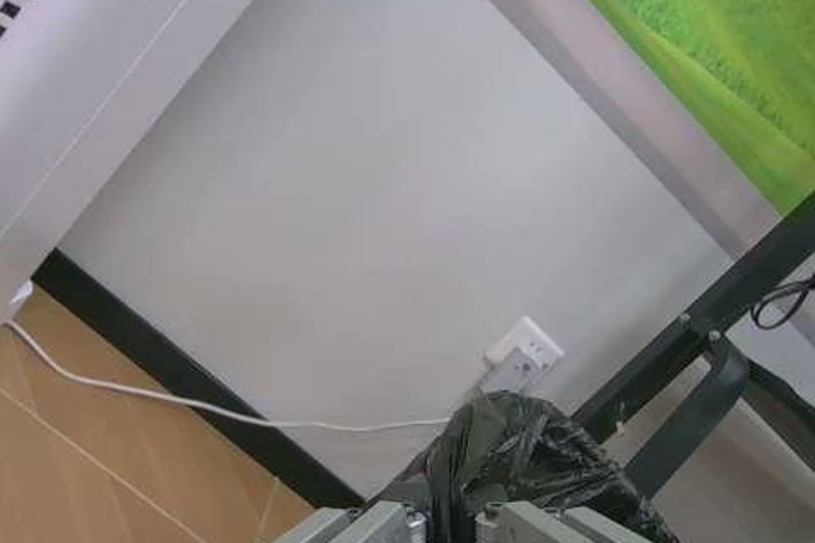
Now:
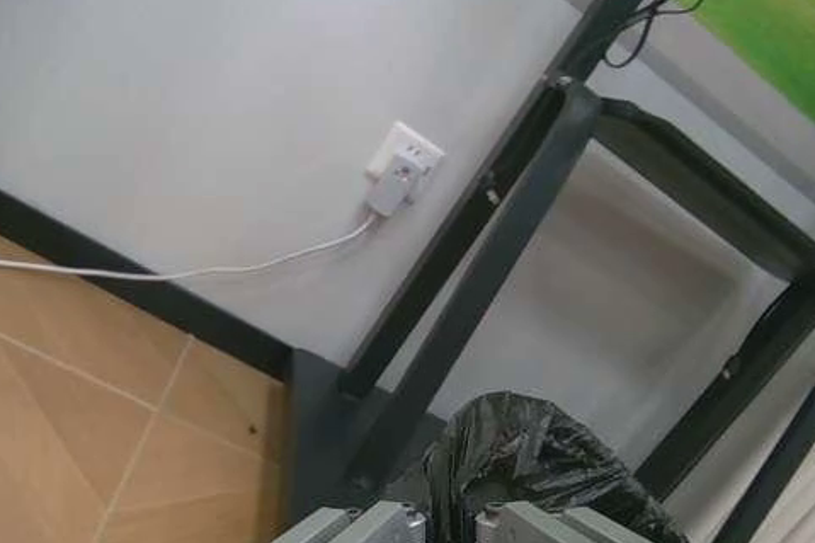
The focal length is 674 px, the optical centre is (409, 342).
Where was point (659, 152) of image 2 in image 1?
[800, 425]
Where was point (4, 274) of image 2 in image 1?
[124, 402]
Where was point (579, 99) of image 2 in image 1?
[731, 361]
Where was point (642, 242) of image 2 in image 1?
[741, 469]
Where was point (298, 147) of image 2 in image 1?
[426, 324]
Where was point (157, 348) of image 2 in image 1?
[250, 495]
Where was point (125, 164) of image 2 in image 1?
[257, 311]
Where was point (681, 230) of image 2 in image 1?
[782, 464]
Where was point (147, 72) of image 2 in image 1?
[300, 234]
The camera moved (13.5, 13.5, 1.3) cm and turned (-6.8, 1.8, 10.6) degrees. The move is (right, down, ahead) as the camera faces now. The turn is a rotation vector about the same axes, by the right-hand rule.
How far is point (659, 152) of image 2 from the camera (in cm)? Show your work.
Same point in image 1: (800, 425)
Lens distortion: small
Without the rotation = (800, 425) rotated by (6.8, -1.8, -10.6) degrees = (773, 274)
Parallax in y = 274 - 152 = 122 px
Pixels from centre = 274 - 342 = -68 px
Depth = (focal length · move down - pixels from centre · move ahead) / parallax = (674 · 13.5 - (-68) · 1.3) / 122 = (9099 - (-88.4)) / 122 = 9187.4 / 122 = 75.3 cm
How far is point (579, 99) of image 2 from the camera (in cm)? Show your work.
Same point in image 1: (731, 361)
Lens distortion: small
Without the rotation = (731, 361) rotated by (6.8, -1.8, -10.6) degrees = (699, 224)
Parallax in y = 224 - 99 = 125 px
Pixels from centre = 224 - 342 = -118 px
Depth = (focal length · move down - pixels from centre · move ahead) / parallax = (674 · 13.5 - (-118) · 1.3) / 125 = (9099 - (-153.4)) / 125 = 9252.4 / 125 = 74.0 cm
